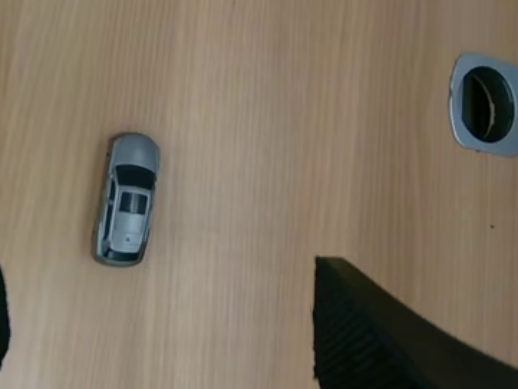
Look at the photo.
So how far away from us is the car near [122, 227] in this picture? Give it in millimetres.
274 mm
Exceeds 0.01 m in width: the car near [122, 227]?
yep
